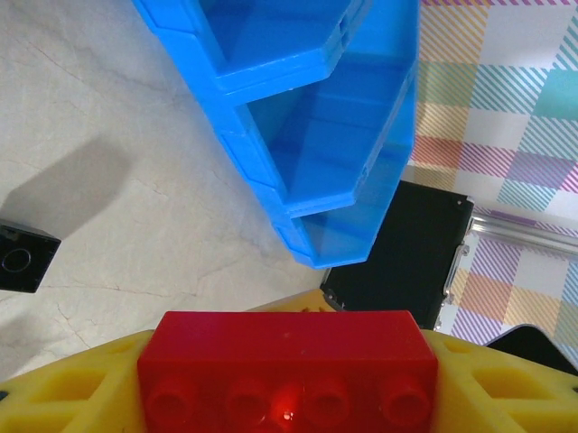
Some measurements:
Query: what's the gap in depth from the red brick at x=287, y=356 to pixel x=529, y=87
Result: 41.9 centimeters
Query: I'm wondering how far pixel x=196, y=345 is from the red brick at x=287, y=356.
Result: 2.0 centimeters
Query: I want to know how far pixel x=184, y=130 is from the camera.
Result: 28.3 centimeters
